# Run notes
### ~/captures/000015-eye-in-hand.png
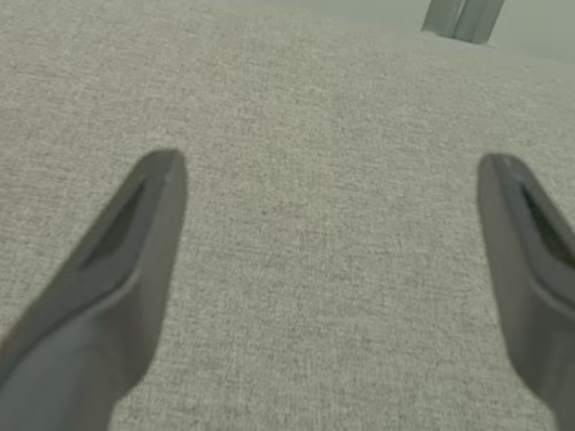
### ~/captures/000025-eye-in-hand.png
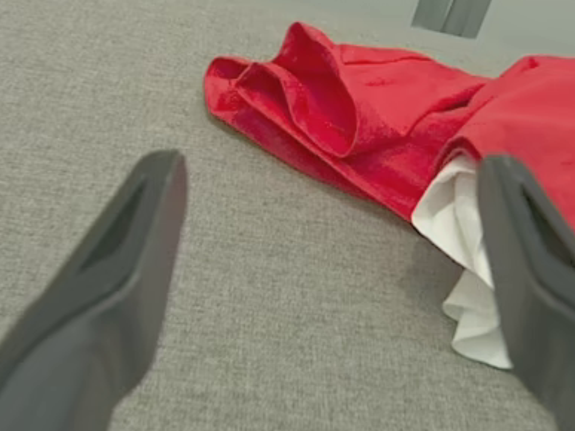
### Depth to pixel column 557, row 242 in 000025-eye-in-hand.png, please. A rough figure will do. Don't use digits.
nine centimetres

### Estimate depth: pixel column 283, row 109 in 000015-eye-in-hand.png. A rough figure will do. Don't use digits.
thirty-three centimetres

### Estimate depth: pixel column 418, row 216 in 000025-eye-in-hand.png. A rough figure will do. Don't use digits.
twenty-four centimetres

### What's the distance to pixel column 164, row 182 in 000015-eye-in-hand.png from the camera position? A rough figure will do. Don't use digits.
ten centimetres

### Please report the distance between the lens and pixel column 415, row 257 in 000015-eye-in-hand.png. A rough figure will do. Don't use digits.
twenty-seven centimetres

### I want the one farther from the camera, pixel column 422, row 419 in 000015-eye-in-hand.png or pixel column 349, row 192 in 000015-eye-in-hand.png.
pixel column 349, row 192 in 000015-eye-in-hand.png

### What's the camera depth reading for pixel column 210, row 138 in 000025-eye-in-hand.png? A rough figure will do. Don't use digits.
thirty centimetres

